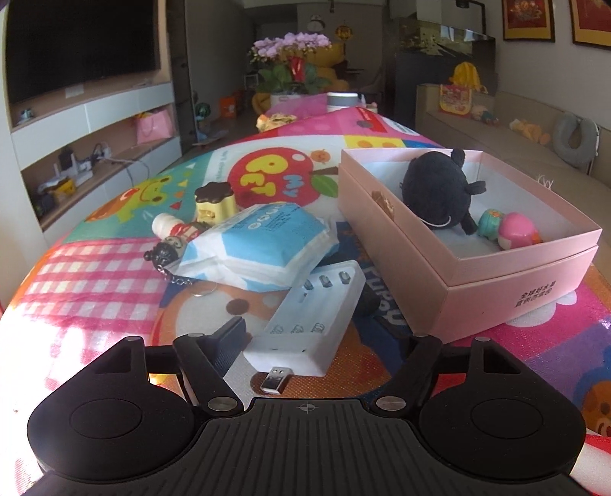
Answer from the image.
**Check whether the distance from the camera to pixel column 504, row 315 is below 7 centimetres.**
Nope

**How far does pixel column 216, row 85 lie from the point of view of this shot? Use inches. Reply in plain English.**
In camera coordinates, pixel column 216, row 85 has a depth of 133.7 inches.

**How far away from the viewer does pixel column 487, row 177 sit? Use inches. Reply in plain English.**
The distance from the camera to pixel column 487, row 177 is 11.6 inches.

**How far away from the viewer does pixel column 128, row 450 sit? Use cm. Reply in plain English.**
The camera is separated from pixel column 128, row 450 by 4.0 centimetres.

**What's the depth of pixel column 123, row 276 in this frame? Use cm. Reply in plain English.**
Seen from the camera, pixel column 123, row 276 lies at a depth of 22.2 centimetres.

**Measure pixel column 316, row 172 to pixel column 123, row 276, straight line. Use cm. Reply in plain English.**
The straight-line distance between pixel column 316, row 172 and pixel column 123, row 276 is 25.9 centimetres.

